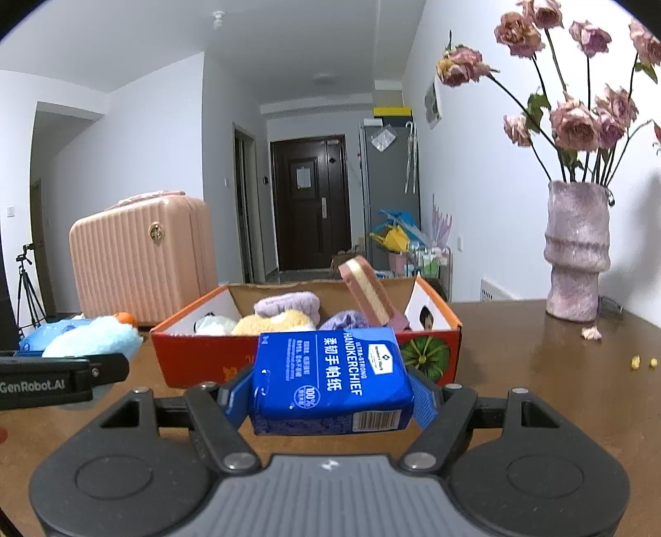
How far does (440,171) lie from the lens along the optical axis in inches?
78.68

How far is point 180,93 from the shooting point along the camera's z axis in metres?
2.218

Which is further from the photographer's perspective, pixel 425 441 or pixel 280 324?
pixel 280 324

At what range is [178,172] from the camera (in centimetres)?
244.9

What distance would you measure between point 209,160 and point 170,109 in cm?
71.2

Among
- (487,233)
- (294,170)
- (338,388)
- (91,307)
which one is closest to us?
(338,388)

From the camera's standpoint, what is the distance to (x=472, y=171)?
1.384 meters

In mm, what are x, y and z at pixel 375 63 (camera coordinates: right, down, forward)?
(476, -2534, 2588)

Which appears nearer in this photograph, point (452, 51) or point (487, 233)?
point (452, 51)

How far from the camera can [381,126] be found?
103.97 inches

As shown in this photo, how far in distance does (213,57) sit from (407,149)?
2.239m

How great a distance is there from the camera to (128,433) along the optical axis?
0.057 m

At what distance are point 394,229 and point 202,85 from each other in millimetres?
2299

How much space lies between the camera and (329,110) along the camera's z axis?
4071 mm

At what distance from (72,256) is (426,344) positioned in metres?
0.665

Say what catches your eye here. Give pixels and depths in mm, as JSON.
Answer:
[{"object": "fallen petal", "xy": [592, 333], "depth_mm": 343}, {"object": "blue handkerchief pack", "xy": [331, 380], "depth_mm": 122}, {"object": "orange cardboard box", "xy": [198, 359], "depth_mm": 298}]

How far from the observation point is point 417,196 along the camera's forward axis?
9.226 feet

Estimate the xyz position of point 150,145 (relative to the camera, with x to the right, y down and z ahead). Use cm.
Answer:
(-178.1, -150.5, 237.4)
